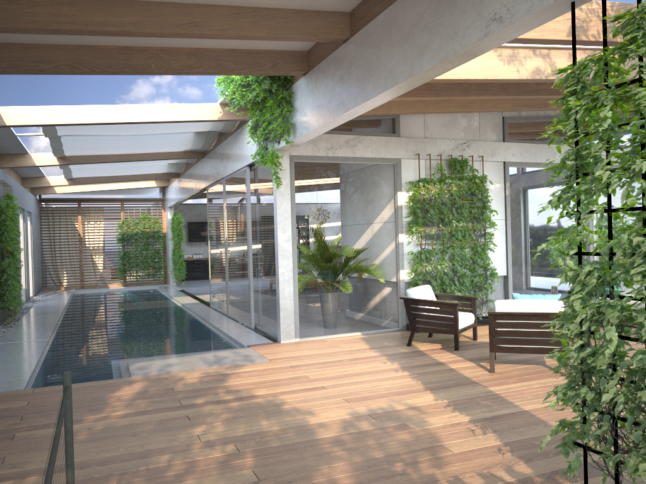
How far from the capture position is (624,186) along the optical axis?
8.95 feet

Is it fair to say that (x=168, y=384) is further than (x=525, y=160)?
No

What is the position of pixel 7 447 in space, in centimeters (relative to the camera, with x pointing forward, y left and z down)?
(406, 229, 149)

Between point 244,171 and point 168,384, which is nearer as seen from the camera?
point 168,384

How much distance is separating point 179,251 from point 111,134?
29.6ft

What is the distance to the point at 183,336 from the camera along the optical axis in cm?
922

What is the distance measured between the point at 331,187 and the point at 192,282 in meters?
14.0

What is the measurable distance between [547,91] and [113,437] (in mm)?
7027

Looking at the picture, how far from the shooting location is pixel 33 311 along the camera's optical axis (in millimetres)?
12859

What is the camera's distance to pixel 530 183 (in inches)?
379

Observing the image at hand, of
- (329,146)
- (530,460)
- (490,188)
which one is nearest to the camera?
(530,460)

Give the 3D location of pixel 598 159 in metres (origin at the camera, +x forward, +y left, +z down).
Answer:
(2.89, -1.42, -0.43)

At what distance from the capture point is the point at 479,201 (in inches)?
355

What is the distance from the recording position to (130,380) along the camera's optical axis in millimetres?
5934

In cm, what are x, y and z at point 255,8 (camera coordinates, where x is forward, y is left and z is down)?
(515, 62, -215)

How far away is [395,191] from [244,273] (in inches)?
119

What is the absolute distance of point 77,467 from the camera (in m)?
3.65

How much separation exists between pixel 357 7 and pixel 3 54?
3449 mm

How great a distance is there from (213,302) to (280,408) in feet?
25.8

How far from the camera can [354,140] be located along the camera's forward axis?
8.30 metres

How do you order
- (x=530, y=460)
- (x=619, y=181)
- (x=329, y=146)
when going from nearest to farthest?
1. (x=619, y=181)
2. (x=530, y=460)
3. (x=329, y=146)

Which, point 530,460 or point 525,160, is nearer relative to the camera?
point 530,460

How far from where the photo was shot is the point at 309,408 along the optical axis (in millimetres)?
4775
